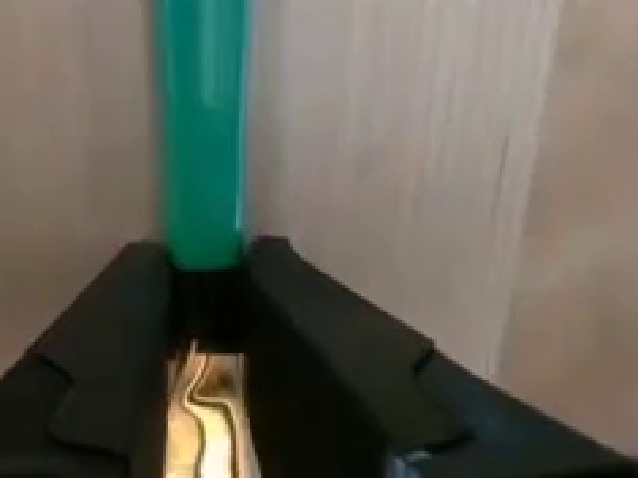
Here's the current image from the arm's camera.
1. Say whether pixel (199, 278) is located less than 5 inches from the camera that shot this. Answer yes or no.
Yes.
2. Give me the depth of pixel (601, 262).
Looks like 4.9 inches.
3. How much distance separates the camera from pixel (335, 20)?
Close to 4.2 inches.
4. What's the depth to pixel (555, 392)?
5.0 inches, roughly.
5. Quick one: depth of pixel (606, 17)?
Around 4.6 inches.
